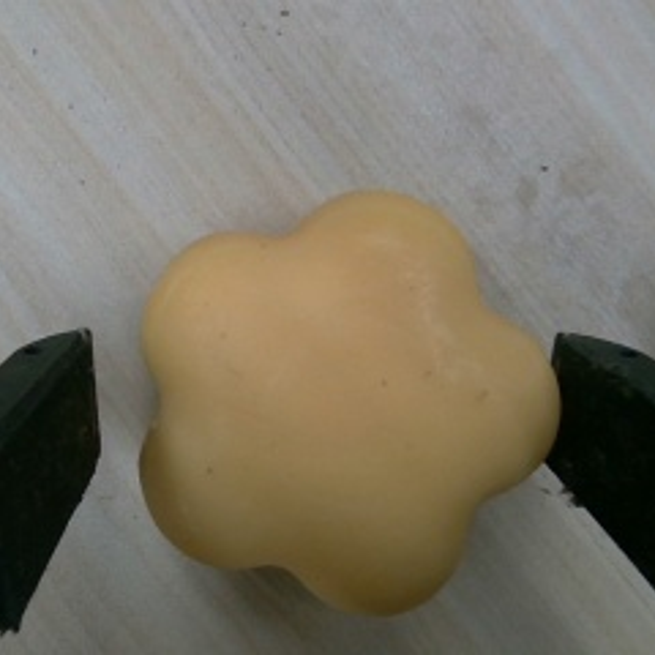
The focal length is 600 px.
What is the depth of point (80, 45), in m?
0.114
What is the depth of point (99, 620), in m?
0.120
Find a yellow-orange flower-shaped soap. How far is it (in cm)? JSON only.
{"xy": [345, 410], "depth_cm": 7.5}
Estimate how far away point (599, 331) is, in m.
0.115
